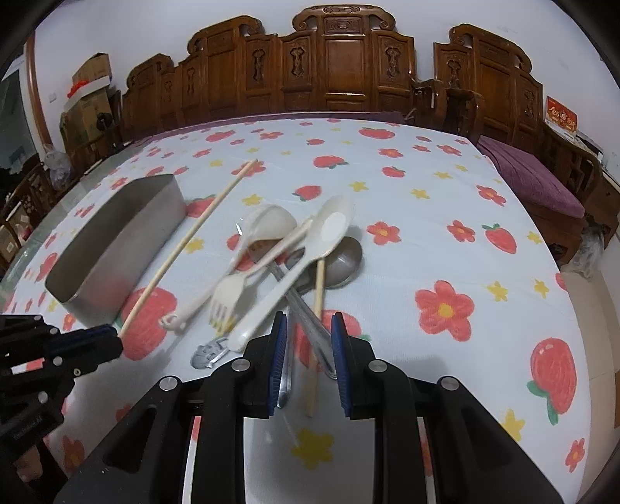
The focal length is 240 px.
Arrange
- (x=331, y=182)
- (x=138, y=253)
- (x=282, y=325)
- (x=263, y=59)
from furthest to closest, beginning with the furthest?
(x=263, y=59), (x=331, y=182), (x=138, y=253), (x=282, y=325)

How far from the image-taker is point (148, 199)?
29.7 cm

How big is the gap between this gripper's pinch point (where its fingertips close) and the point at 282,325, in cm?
2.4

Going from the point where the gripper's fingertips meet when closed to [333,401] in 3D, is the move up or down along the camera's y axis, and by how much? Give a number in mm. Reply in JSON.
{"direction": "down", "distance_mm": 51}

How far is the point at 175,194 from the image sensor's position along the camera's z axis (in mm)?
249

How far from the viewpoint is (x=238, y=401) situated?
6.4 cm

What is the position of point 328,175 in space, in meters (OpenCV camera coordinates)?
(0.027, -0.119, 0.317)

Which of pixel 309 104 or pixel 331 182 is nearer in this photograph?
pixel 331 182

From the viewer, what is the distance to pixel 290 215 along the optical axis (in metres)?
0.240

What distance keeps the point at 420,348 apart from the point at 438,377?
0.026 metres

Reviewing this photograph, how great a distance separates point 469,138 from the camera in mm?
524

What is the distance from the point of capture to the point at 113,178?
1.562 feet

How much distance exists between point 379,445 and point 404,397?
18 millimetres

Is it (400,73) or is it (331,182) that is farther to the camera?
(400,73)

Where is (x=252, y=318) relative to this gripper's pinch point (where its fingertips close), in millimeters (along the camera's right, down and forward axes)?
(-40, 3, 31)

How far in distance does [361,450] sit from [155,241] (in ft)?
0.899

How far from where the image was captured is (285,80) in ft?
3.217

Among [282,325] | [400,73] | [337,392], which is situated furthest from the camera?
[400,73]

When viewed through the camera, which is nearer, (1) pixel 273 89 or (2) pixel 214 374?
(2) pixel 214 374

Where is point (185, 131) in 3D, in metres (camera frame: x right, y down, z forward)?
(-0.706, -0.747, 1.092)

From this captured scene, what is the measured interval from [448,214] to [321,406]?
0.246 m

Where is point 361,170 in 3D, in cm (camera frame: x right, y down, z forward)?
(7.7, -13.3, 32.5)

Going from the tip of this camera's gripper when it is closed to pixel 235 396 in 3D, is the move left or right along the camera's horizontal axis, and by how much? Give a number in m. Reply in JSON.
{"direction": "left", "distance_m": 0.024}

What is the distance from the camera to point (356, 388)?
0.071 metres

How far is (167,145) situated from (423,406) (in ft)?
2.578

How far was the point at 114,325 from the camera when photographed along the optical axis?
173 mm

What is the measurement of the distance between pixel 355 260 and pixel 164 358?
173mm
